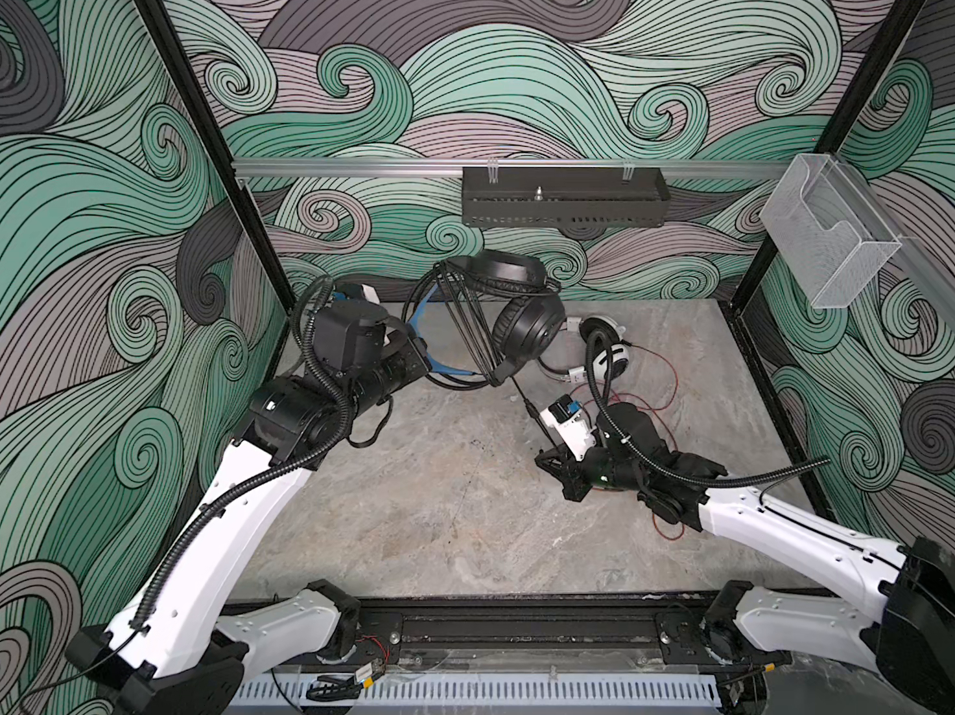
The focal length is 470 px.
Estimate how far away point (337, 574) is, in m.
0.812
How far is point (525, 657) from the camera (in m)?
0.733
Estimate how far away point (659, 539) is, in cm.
85.9
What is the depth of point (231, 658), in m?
0.429
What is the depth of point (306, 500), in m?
0.901
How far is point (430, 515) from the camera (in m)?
0.885
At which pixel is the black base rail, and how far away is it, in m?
(687, 622), 0.762 m
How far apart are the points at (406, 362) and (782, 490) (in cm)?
79.3
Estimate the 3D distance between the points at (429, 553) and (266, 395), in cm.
53.1
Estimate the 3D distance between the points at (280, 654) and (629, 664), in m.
0.509
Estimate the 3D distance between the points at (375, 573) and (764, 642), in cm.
59.2
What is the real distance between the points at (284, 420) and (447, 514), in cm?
54.0
